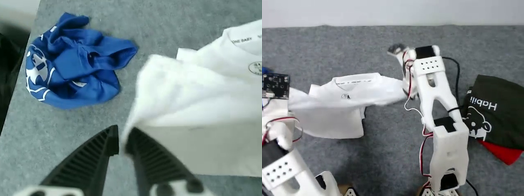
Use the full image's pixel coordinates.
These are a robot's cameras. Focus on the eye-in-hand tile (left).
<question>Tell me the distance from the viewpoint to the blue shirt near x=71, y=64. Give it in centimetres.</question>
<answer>29.0</answer>
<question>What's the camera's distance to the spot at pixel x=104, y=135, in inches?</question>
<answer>4.8</answer>
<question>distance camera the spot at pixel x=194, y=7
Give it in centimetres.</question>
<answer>27.7</answer>
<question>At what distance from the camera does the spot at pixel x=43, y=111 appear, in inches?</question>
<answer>11.8</answer>
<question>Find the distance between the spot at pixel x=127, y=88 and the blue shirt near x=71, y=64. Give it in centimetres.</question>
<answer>9.6</answer>
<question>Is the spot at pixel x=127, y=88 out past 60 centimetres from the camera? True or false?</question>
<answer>false</answer>
